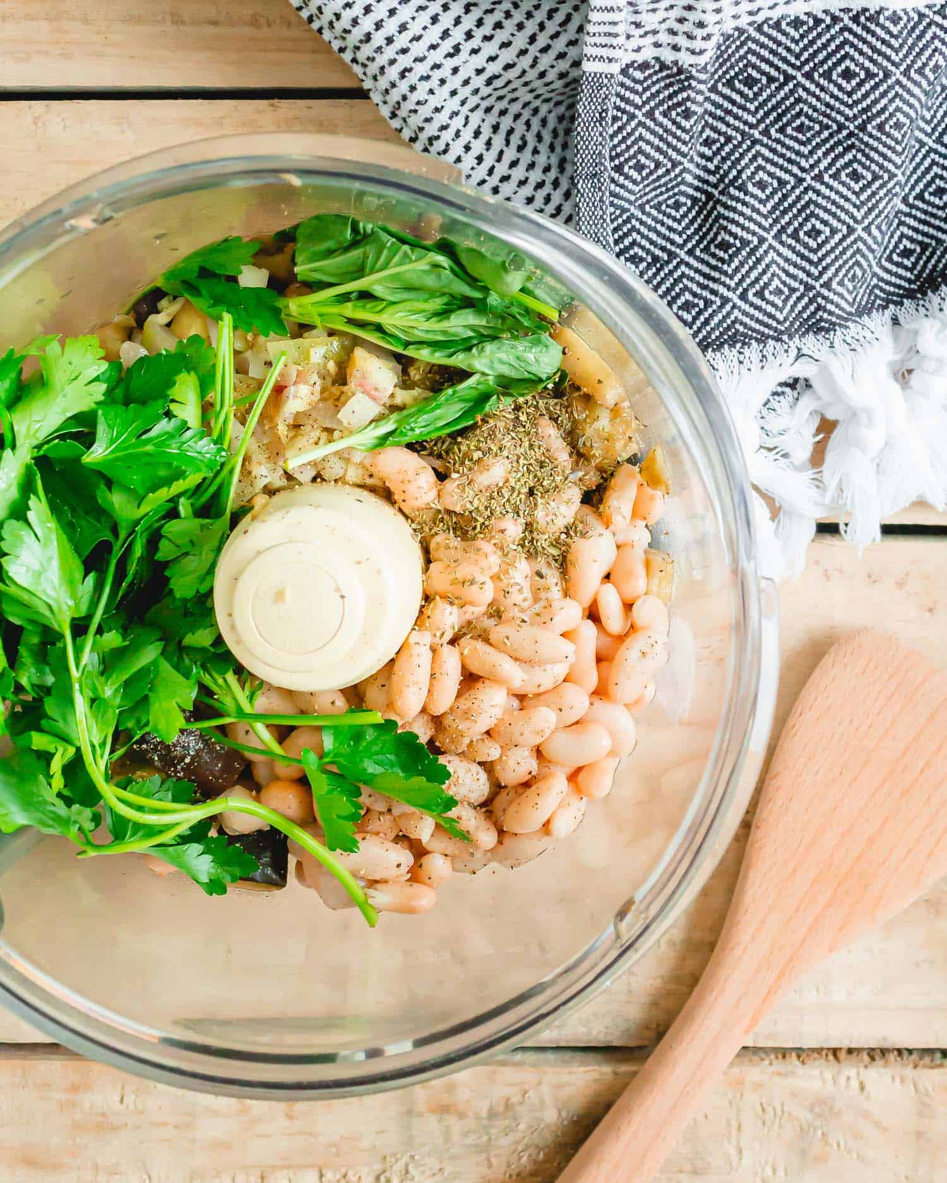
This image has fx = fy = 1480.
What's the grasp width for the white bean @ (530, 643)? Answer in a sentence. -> Side to side, the width of the white bean @ (530, 643) is about 0.8 centimeters.
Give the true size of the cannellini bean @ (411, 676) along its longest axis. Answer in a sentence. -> Lengthwise, the cannellini bean @ (411, 676) comes in at around 1.8 centimeters.
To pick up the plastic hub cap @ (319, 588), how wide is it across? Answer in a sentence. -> Edge to edge, the plastic hub cap @ (319, 588) spans 4.3 centimeters.
